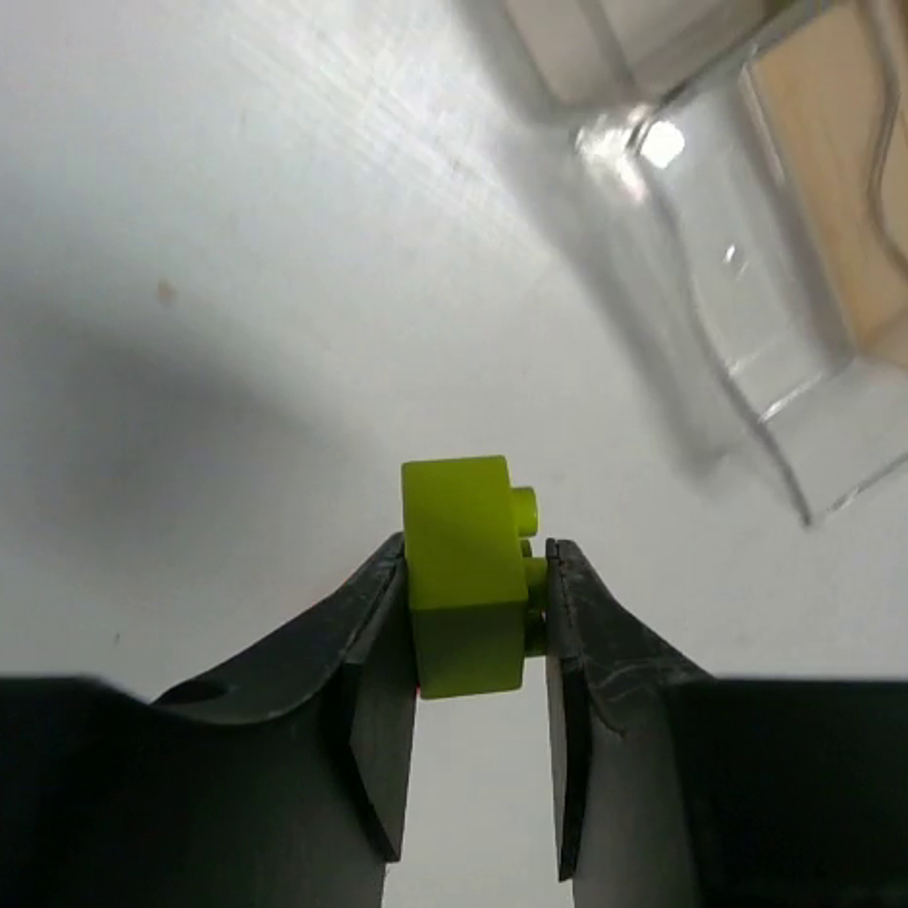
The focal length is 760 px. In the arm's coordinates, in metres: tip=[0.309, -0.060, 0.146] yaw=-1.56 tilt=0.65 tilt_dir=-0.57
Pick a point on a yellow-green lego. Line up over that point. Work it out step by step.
Yellow-green lego: pixel (475, 573)
Where the gripper would land: (486, 555)
Error right in the picture ≈ -0.009 m
Error up in the picture ≈ 0.007 m, ignoring height (the point only appears below the landing spot because of the viewpoint)
Picture right, in the arm's axes = (cos(yaw), sin(yaw)) = (cos(-1.56), sin(-1.56)) = (0.011, -1.000)
Picture up, in the arm's axes = (-sin(yaw), cos(yaw)) = (1.000, 0.011)
Move = error right · picture right + error up · picture up = -0.009 · (0.011, -1.000) + 0.007 · (1.000, 0.011) = (0.007, 0.009) m
Goal = tip + move = (0.309, -0.060) + (0.007, 0.009) = (0.316, -0.051) m
Length of the move = √(0.007² + 0.009²) = 0.011 m
Lined up already (within 0.02 m)? 0.011 < 0.02, so yes
